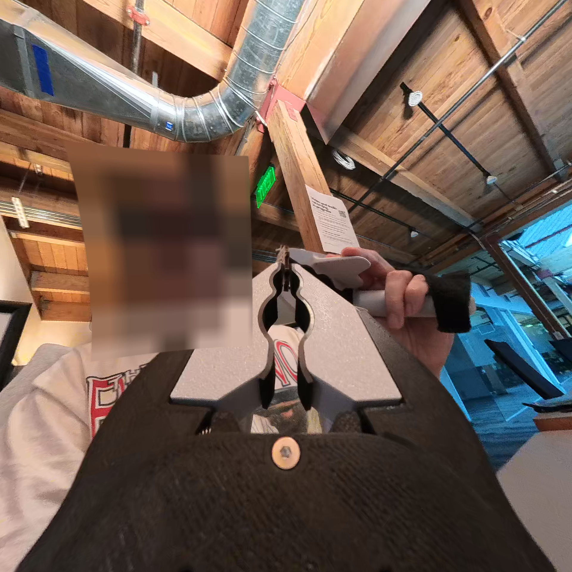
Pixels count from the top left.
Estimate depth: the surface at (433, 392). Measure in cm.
6.5cm
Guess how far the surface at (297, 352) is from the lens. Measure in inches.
16.5in
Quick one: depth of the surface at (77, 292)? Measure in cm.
377.3cm
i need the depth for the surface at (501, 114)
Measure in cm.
282.2cm
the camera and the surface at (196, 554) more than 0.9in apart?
Yes
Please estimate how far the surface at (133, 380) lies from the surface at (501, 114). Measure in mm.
4290mm
